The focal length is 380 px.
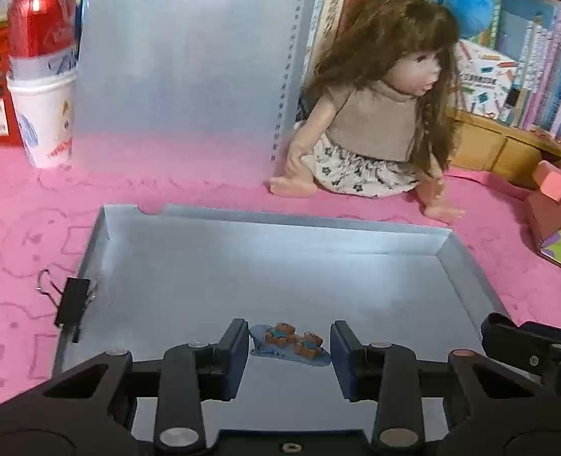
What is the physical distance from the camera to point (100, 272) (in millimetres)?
237

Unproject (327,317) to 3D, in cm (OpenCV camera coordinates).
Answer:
(3.3, 6.2, 25.6)

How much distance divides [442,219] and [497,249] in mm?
77

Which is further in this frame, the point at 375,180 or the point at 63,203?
the point at 375,180

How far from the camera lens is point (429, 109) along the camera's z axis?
1.192 feet

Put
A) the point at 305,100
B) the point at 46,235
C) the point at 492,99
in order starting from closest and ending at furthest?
the point at 46,235
the point at 305,100
the point at 492,99

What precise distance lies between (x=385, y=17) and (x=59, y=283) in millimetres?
342

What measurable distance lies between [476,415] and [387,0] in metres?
0.34

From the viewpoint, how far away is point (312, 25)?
34.6 cm

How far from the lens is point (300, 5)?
0.32m

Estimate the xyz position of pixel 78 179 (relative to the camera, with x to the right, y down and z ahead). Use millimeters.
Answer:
(-195, -47, 323)

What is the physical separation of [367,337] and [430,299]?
0.08 metres

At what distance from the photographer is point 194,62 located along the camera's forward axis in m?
0.33

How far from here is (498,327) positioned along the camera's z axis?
0.594 feet

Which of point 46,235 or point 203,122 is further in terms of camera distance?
point 203,122

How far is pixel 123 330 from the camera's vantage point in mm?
212

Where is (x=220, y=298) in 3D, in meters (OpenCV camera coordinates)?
(-0.041, 0.047, 0.248)

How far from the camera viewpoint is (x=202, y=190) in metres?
0.35

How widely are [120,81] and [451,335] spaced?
0.37m

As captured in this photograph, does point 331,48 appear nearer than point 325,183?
Yes

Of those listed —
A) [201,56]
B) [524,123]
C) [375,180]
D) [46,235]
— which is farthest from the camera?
[524,123]

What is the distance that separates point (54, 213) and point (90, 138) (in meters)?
0.09

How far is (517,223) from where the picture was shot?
17.20 inches
